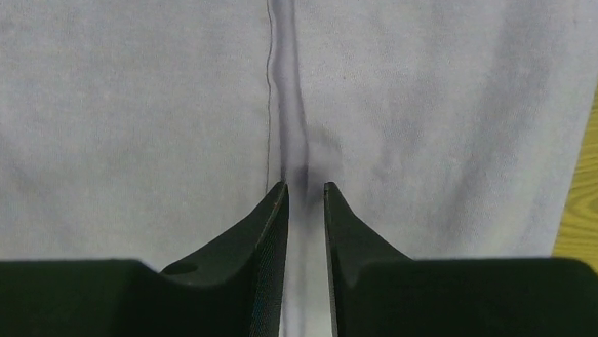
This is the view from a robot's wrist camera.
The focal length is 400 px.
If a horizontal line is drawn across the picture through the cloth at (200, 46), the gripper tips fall below it.
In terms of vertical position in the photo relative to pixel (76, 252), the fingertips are further up.
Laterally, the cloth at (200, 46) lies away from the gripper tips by 4 centimetres left.
